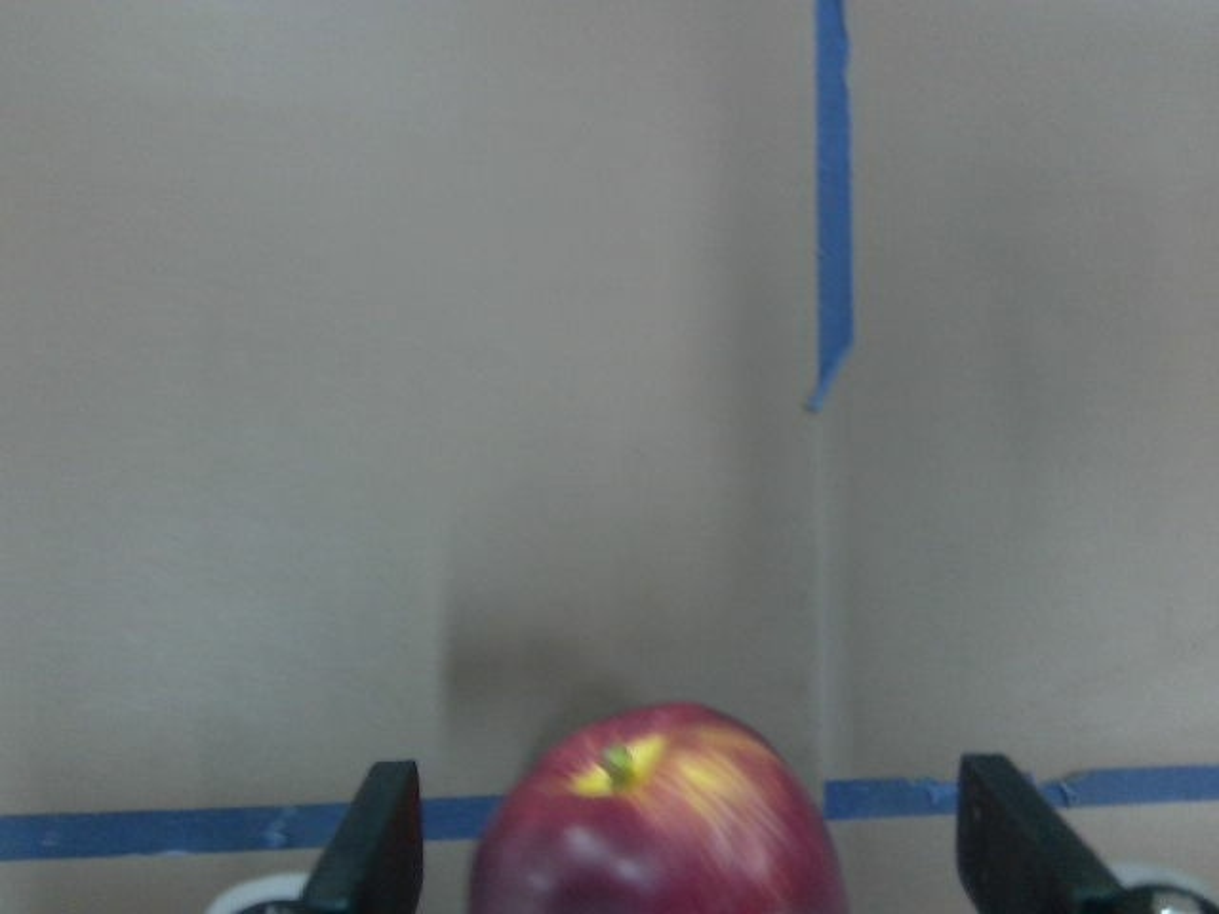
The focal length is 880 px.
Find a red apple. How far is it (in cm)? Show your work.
Location: (661, 810)
Opposite edges: (499, 808), (814, 808)
Apparent size = 814 - 499 = 315 px
Actual size ~ 6.4 cm
Distance from the camera = focal length * actual size / apparent size = 880 * 6.4 / 315 = 17.9 cm
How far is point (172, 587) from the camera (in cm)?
19.9
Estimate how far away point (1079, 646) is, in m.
0.23
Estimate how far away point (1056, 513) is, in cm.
23.3
